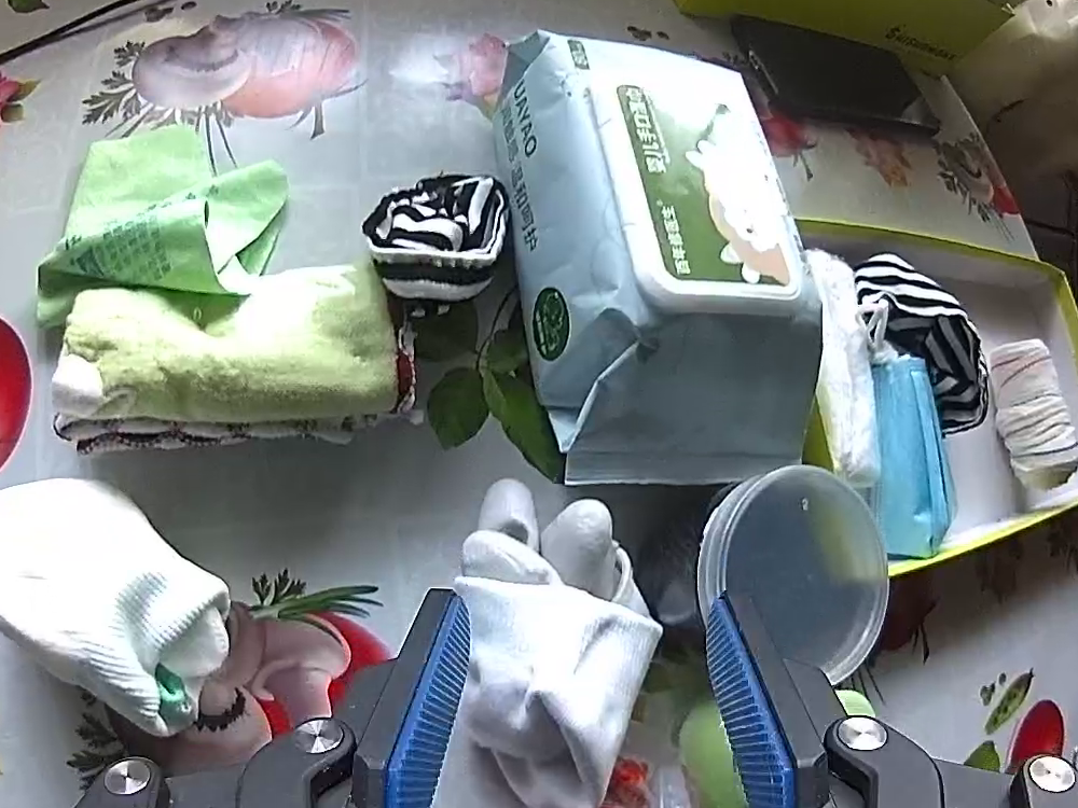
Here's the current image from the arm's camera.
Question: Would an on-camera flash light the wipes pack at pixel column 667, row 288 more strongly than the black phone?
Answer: yes

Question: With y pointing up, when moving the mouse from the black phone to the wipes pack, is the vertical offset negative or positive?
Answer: negative

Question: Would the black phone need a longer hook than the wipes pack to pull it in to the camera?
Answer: yes

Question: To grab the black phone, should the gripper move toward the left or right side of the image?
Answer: right

